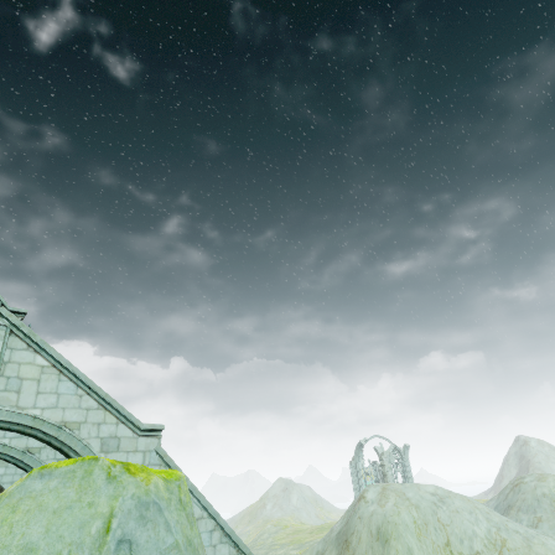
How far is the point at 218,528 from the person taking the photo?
39.2 feet

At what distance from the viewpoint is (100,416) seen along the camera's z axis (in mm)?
11320

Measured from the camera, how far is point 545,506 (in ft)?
116

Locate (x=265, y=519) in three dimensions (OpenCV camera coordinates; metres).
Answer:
(-2.16, 46.33, 74.48)

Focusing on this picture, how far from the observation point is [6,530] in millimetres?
5027

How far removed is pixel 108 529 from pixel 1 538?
4.18 feet

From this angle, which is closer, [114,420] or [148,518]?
[148,518]

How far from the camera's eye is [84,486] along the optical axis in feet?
18.1

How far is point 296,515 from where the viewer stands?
75071 mm

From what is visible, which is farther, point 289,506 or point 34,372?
point 289,506

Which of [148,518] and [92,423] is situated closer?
[148,518]

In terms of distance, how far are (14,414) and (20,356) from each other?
1519 millimetres

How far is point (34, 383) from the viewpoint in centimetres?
1067

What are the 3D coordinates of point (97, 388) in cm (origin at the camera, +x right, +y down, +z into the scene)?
(-519, 324, 1147)

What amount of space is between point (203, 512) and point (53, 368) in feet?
20.1

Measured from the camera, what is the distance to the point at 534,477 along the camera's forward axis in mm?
38978

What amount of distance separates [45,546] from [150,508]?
1.29 meters

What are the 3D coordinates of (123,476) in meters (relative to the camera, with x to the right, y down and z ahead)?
(-2.23, 2.90, 5.72)

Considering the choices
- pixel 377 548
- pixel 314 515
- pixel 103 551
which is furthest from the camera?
pixel 314 515

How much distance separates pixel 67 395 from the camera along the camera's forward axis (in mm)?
11028

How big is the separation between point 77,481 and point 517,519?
1738 inches

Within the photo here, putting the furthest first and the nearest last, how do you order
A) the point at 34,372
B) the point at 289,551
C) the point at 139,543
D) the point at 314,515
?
the point at 314,515 > the point at 289,551 > the point at 34,372 > the point at 139,543

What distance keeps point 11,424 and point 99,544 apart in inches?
268
